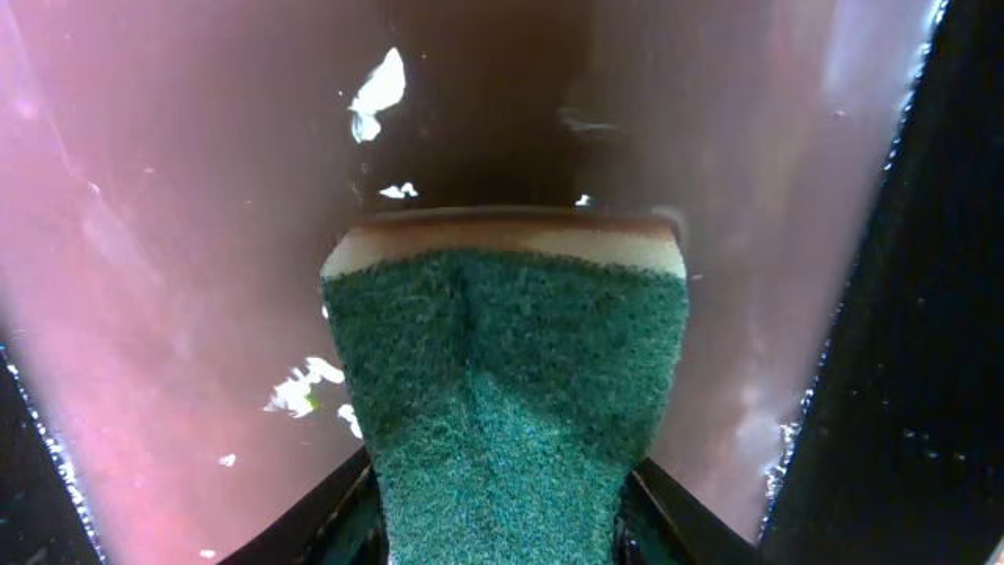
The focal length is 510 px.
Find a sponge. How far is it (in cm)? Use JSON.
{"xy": [507, 319], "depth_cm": 7.4}
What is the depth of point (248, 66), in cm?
8.3
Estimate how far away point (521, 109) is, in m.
0.086
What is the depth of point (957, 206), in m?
0.081
